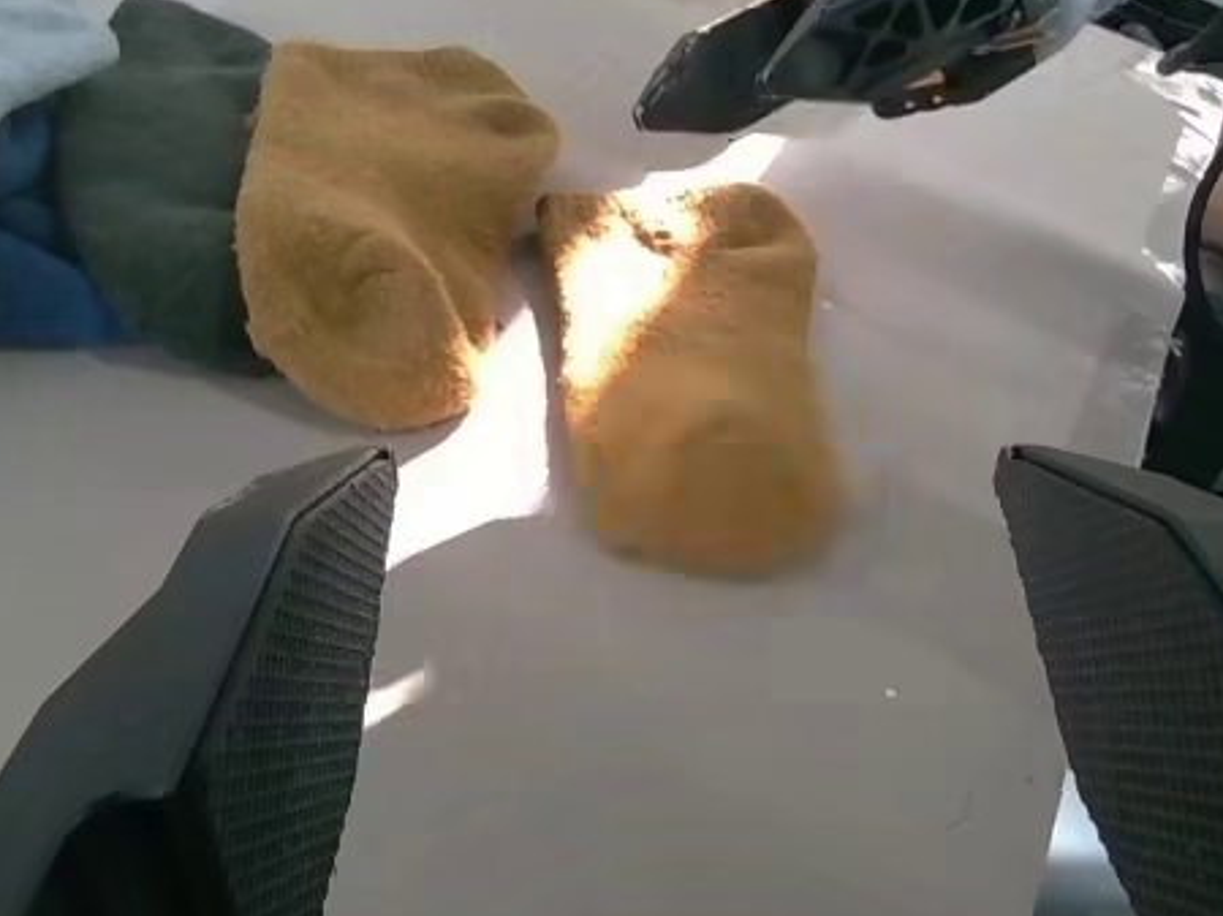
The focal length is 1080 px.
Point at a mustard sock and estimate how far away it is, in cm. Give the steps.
Location: (395, 161)
Endpoints: (241, 178), (504, 268)
Apparent size = sqrt((504 - 241)^2 + (268 - 178)^2) = 278 px
Actual size: about 7.8 cm
Depth = focal length * actual size / apparent size = 1080 * 7.8 / 278 = 30.3 cm
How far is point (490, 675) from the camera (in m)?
0.219
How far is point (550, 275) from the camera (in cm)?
32.4
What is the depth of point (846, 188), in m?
0.424
